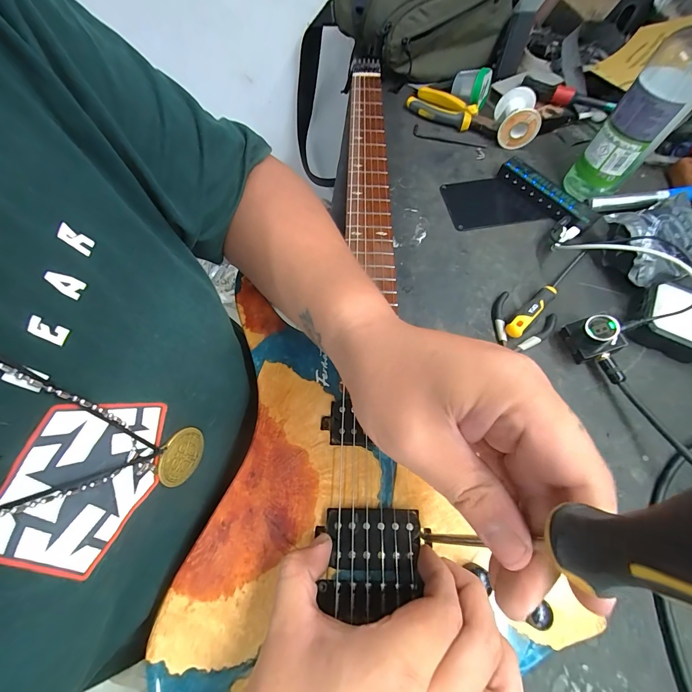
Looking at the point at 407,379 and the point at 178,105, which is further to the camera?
the point at 178,105

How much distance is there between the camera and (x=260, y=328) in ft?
1.024

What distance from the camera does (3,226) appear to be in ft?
0.454

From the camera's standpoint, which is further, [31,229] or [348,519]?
[348,519]

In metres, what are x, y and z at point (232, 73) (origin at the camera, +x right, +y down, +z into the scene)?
(-0.246, -0.590, 0.695)

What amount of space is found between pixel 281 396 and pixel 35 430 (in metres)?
0.161

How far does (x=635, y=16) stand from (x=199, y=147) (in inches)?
29.86

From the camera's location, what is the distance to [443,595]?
184 millimetres

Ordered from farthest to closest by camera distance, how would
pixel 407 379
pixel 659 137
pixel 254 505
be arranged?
pixel 659 137, pixel 254 505, pixel 407 379

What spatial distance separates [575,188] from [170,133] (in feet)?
1.665

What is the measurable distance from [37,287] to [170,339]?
7.3 cm

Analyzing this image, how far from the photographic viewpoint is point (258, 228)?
0.846ft

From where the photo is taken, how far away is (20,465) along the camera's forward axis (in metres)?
0.149

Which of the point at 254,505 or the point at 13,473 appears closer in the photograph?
the point at 13,473

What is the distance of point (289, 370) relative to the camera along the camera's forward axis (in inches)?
11.62

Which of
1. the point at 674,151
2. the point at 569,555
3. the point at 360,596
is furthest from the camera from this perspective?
the point at 674,151

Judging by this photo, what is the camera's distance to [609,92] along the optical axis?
47.0 centimetres

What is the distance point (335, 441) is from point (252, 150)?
26.6 cm

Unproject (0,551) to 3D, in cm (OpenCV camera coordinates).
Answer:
(-15.7, 9.3, 14.6)

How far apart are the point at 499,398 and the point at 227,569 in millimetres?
227

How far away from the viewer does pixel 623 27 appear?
21.00 inches

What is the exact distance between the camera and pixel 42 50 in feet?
0.514

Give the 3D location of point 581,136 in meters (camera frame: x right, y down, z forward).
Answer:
(0.354, -0.316, 0.484)
